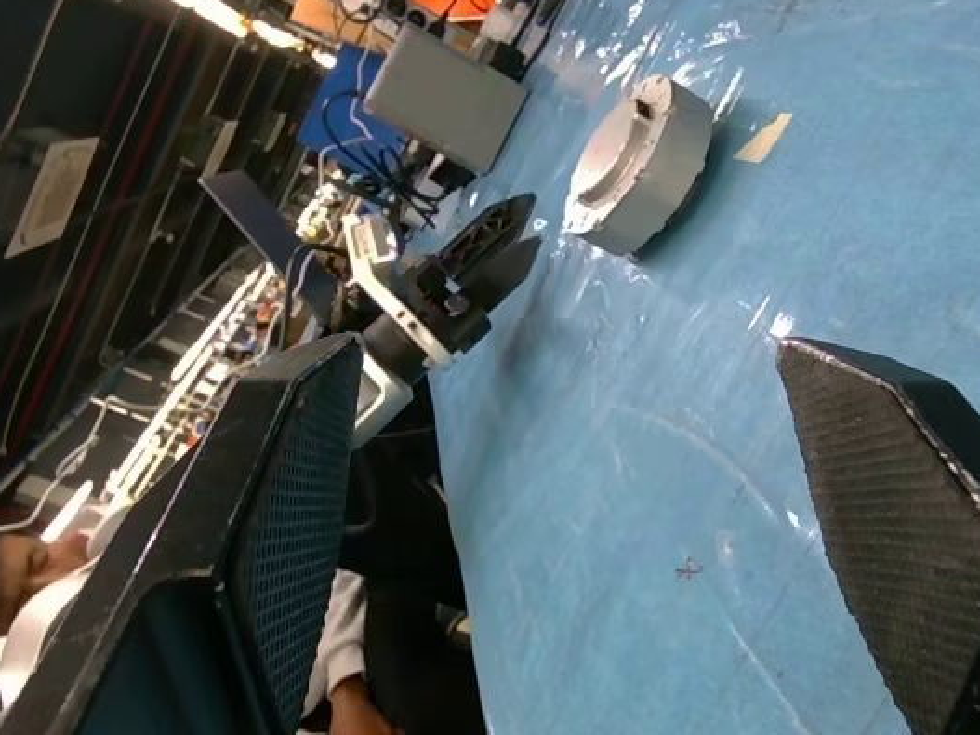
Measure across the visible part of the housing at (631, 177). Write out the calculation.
Real size ≈ 8.4 cm
Opposite edges: (593, 244), (684, 86)
Size in the image = √((684 - 593)² + (244 - 86)²) = 182 px
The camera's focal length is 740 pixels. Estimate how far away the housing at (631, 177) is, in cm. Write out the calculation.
Depth = focal length · real size / size in the image = 740 · 8.4 / 182 = 34.2 cm
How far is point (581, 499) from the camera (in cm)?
31.2
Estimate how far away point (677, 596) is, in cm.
22.9
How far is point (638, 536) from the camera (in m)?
0.26
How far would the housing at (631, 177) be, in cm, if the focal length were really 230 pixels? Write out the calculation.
Depth = focal length · real size / size in the image = 230 · 8.4 / 182 = 10.6 cm
